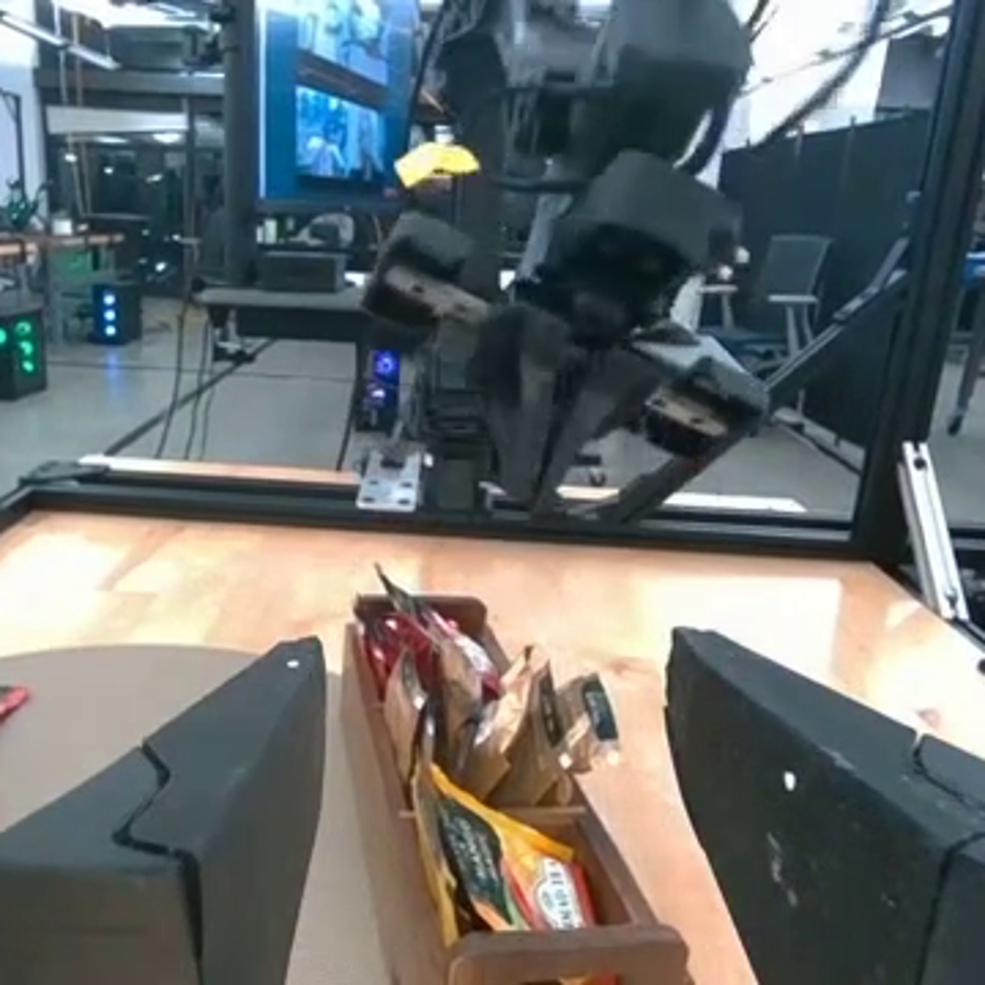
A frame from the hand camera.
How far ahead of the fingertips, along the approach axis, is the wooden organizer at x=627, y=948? 9.7 centimetres
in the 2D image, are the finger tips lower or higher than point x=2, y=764 higher
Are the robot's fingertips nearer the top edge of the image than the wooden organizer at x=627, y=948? yes
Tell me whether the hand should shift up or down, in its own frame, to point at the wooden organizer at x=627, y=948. down
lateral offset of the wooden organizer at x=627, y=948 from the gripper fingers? 5.3 centimetres to the right
